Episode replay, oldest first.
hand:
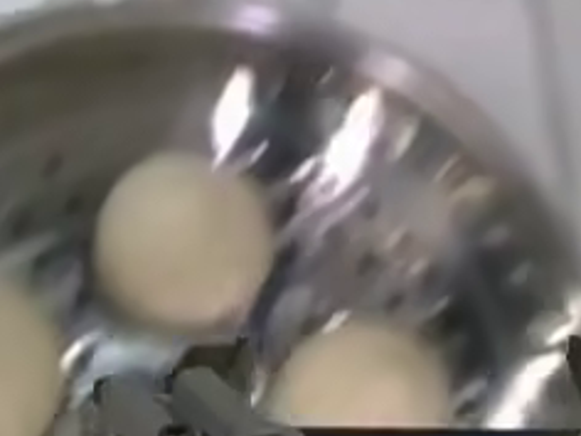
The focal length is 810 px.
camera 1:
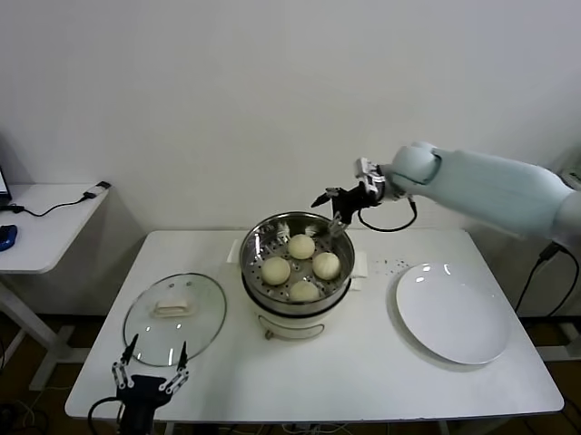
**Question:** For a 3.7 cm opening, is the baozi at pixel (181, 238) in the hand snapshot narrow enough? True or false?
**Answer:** false

